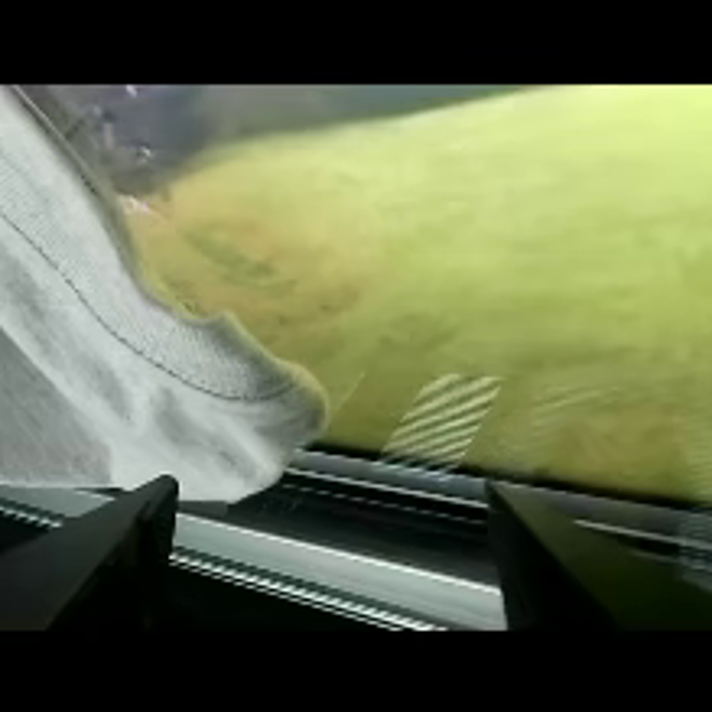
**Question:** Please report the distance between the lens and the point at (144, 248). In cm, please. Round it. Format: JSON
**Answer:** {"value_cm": 23}

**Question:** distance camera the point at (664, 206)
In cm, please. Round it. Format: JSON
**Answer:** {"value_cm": 16}

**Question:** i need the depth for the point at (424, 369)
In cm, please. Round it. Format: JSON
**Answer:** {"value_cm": 21}

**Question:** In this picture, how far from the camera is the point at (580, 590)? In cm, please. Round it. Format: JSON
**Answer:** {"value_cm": 12}

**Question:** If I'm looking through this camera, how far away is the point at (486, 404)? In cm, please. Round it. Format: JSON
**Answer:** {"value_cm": 21}

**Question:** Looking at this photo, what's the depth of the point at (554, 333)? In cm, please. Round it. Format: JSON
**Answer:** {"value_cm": 19}

